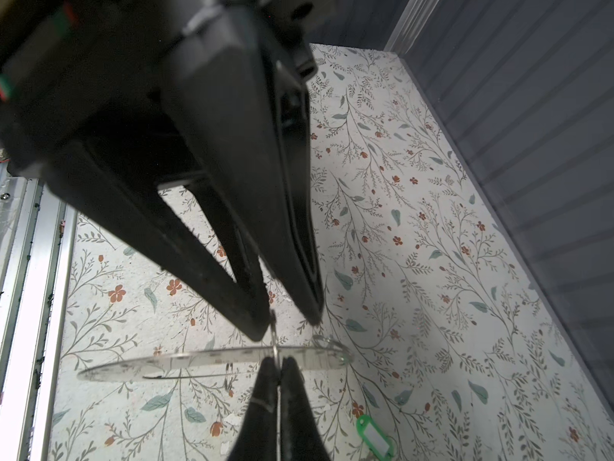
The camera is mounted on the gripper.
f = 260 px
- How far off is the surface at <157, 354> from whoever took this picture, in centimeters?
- roughly 27.7 centimeters
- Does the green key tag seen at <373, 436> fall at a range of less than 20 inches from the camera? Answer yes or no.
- yes
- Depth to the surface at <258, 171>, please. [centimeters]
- roughly 6.0 centimeters
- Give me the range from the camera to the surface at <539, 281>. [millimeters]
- roughly 534 millimeters
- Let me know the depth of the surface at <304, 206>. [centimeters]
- roughly 9.6 centimeters
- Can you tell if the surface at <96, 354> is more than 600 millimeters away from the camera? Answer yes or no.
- no
